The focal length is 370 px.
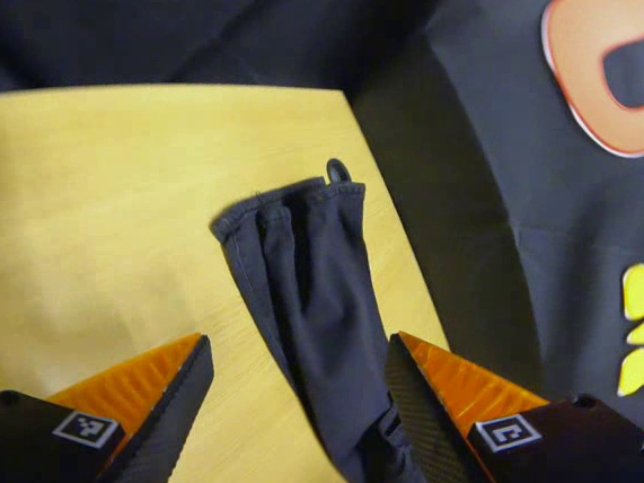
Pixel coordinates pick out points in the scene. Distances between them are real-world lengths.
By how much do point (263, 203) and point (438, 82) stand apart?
330 mm

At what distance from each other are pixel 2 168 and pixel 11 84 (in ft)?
1.95

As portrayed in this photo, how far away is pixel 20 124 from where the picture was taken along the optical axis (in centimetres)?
16.9

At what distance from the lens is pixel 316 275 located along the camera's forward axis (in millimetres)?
333

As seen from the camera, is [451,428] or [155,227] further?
[155,227]

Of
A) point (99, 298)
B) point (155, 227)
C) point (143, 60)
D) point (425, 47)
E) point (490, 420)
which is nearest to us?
point (490, 420)

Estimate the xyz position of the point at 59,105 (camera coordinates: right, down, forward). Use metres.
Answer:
(-0.193, -0.106, 0.195)

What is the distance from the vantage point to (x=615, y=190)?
15.34 inches

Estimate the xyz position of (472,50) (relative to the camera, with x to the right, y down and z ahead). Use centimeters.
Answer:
(21.5, -29.5, 40.6)

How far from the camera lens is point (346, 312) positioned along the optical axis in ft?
1.12

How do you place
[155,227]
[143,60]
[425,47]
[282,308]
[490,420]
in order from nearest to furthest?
[490,420], [155,227], [282,308], [425,47], [143,60]

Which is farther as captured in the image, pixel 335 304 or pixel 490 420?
pixel 335 304

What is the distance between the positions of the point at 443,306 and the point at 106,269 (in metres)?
0.54

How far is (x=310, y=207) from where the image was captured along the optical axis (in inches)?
13.59

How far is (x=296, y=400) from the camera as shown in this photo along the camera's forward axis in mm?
311

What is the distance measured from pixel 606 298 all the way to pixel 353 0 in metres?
0.69

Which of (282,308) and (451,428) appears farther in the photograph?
(282,308)

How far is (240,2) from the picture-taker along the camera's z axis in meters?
0.47

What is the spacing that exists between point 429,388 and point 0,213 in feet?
0.79

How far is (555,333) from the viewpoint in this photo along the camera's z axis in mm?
504

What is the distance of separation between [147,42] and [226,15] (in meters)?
0.16

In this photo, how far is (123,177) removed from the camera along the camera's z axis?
0.773 ft

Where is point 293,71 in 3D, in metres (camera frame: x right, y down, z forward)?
(-0.050, -0.351, 0.591)
